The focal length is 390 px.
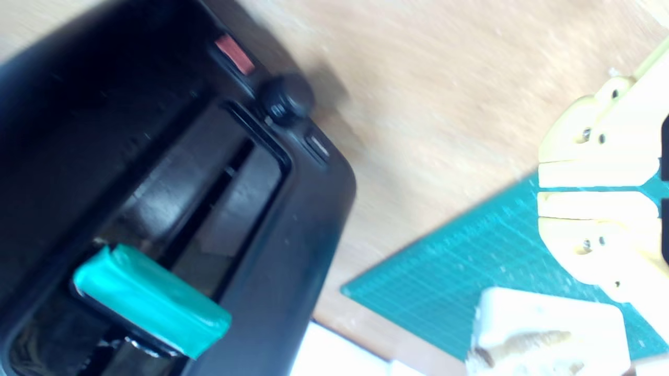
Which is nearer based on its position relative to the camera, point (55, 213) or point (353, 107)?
point (55, 213)

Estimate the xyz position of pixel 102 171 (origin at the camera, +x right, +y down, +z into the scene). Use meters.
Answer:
(-0.100, -0.011, 0.177)

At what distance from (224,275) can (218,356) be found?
0.039m

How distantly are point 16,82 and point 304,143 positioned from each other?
0.167 m

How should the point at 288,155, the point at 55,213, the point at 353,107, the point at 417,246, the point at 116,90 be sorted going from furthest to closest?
the point at 417,246 → the point at 353,107 → the point at 288,155 → the point at 116,90 → the point at 55,213

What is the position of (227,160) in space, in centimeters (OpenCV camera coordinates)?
(-5.8, -2.2, 23.2)

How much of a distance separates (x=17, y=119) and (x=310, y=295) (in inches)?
7.10

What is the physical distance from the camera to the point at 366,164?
1.207ft

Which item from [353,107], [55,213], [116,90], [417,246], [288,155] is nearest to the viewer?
[55,213]

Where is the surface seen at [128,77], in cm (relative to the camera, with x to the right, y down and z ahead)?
(-10.3, -6.2, 20.5)

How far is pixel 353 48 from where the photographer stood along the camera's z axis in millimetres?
291

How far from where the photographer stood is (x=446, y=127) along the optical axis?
1.016ft

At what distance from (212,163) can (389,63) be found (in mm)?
153

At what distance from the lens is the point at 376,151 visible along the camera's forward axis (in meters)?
0.352

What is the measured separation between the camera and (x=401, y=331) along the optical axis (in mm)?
586

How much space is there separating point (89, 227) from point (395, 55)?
8.84 inches

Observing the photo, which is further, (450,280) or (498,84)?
(450,280)

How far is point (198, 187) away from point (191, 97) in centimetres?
5.6

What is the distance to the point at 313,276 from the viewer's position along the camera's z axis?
25.8cm

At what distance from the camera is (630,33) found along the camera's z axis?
8.72 inches

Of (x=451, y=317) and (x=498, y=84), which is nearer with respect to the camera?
(x=498, y=84)

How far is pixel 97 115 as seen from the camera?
18.6cm

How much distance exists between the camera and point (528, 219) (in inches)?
13.63
